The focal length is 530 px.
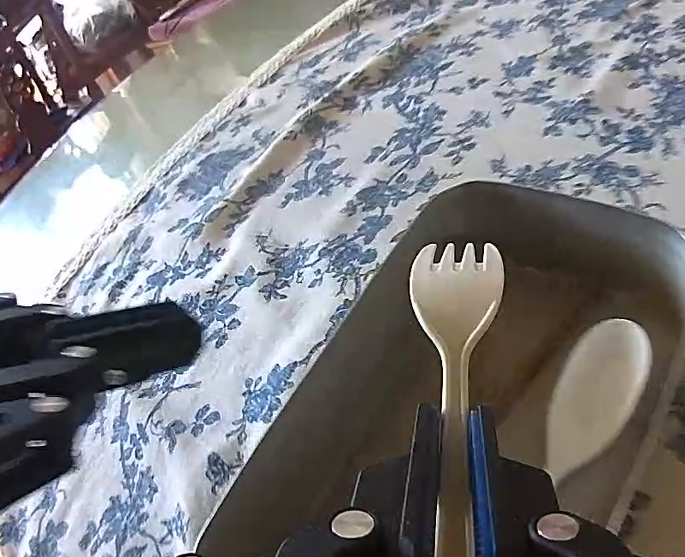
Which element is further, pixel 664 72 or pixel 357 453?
pixel 664 72

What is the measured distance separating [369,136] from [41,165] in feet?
1.892

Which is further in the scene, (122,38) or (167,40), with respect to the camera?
(122,38)

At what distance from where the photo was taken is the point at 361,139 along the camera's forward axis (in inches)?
15.19

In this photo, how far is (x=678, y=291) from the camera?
0.603 ft

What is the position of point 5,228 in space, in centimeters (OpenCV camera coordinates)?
(-46.1, -6.9, 60.4)

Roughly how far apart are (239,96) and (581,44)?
1.115 ft

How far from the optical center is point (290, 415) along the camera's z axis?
19.3 centimetres

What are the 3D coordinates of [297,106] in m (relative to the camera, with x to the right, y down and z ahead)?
(-0.045, -0.154, 0.460)

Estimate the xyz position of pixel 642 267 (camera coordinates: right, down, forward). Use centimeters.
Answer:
(12.5, -0.5, 19.6)

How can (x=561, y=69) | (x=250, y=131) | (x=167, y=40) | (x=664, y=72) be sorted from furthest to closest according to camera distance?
(x=167, y=40) → (x=250, y=131) → (x=561, y=69) → (x=664, y=72)

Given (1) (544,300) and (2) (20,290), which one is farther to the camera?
(2) (20,290)

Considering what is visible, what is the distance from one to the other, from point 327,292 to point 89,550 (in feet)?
0.679

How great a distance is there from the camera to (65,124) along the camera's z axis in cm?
114.0

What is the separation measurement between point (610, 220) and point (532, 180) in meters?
0.106

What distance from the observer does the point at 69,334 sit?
15.1 centimetres

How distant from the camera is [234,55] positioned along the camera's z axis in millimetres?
631

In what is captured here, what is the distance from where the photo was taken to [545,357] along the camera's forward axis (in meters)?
0.220

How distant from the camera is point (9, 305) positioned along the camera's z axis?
0.167 metres

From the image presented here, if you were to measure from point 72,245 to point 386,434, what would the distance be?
39.0 centimetres

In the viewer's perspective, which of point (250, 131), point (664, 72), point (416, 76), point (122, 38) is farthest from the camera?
point (122, 38)

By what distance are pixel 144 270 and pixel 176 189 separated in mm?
92

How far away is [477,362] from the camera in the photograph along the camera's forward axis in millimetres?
233
